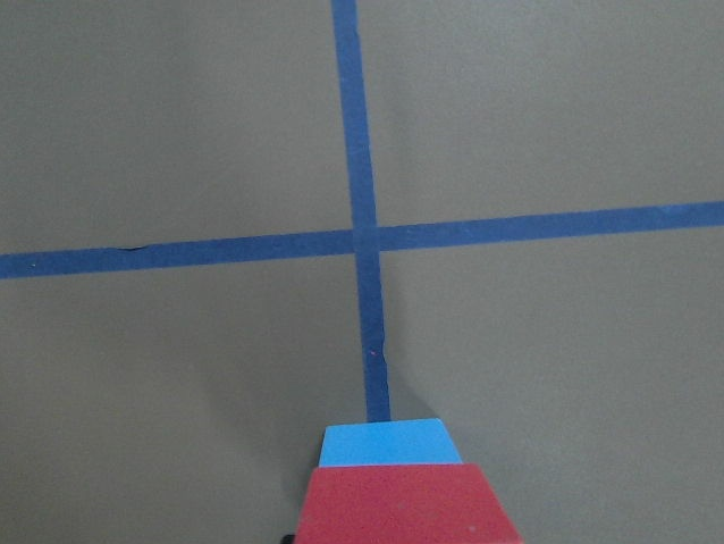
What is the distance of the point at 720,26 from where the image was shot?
0.709ft

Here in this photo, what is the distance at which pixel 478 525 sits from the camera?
0.13 metres

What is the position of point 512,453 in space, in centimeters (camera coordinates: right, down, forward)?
(6.4, 7.7, 22.4)

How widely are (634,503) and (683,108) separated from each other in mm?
168

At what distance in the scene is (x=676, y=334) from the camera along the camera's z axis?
0.22m

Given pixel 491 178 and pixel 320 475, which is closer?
pixel 320 475

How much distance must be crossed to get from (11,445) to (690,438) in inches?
11.43

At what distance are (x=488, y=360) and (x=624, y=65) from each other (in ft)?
0.44

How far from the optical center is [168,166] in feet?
0.72

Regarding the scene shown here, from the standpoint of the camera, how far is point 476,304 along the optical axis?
22.1 cm

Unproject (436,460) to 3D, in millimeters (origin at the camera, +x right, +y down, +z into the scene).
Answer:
(25, 64, 178)

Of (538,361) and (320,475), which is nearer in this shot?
(320,475)

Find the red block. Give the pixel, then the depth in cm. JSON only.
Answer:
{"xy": [405, 507], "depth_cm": 13.8}

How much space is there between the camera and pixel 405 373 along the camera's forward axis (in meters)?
0.22

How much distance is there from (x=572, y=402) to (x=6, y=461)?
24.4 centimetres

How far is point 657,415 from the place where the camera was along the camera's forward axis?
0.733 feet

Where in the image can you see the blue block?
[389,444]

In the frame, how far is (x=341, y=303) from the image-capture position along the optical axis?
22.1 cm
